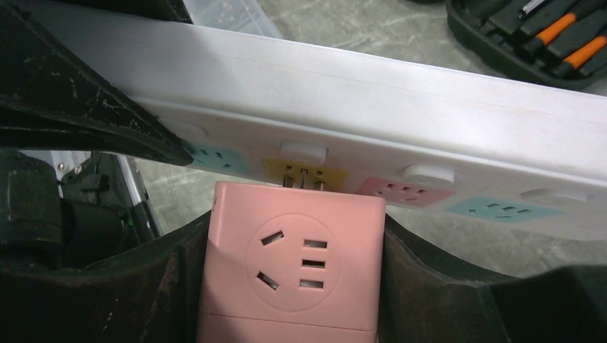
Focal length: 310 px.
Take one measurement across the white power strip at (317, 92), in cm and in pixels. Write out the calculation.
Real size ≈ 4.1 cm
Edge pixels: (304, 168), (325, 48)
Size in the image = √((325 - 304)² + (168 - 48)²) = 122 px
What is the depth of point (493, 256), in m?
0.238
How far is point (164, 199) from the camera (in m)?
0.324
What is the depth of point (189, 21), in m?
0.106
